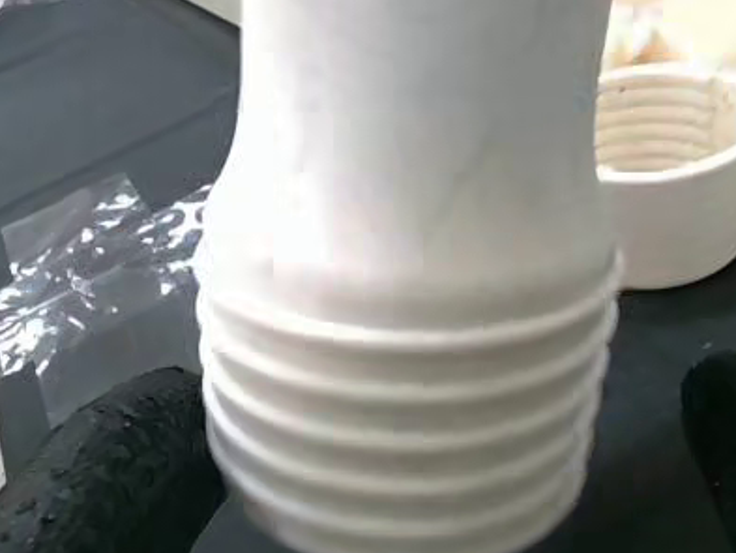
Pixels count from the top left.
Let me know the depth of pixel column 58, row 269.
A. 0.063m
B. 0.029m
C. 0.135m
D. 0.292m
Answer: D.
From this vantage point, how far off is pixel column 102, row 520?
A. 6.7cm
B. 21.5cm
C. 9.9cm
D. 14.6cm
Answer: A.
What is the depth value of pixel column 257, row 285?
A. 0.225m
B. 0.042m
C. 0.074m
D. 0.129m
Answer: C.
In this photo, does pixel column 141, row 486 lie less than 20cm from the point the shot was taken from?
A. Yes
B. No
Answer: A.
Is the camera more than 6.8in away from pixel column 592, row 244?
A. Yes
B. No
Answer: B.
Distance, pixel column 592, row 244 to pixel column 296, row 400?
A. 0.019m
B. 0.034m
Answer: B.
